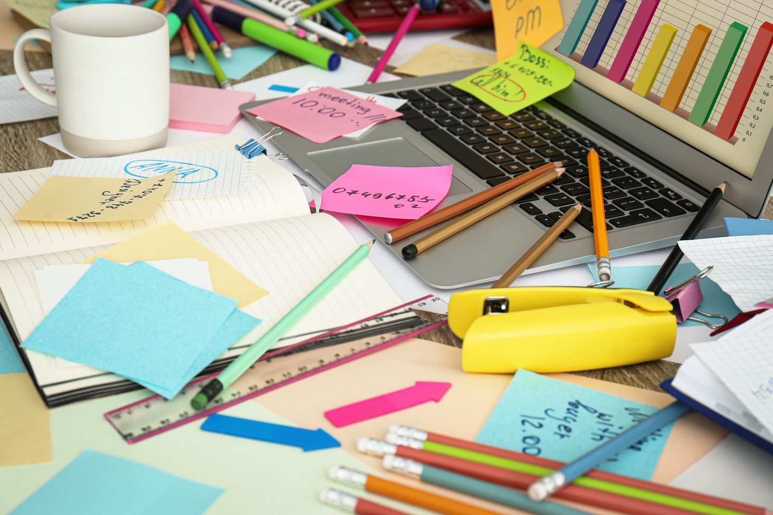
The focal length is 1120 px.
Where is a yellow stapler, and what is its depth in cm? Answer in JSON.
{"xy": [559, 328], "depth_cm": 54.8}
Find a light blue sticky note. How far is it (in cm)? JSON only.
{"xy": [117, 491], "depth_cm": 48.2}
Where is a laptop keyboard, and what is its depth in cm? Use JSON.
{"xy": [532, 150], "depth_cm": 77.6}
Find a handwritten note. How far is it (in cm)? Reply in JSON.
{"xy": [569, 424], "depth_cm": 53.2}
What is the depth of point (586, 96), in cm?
82.5
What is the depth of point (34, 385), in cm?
53.0
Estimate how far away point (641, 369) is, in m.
0.576
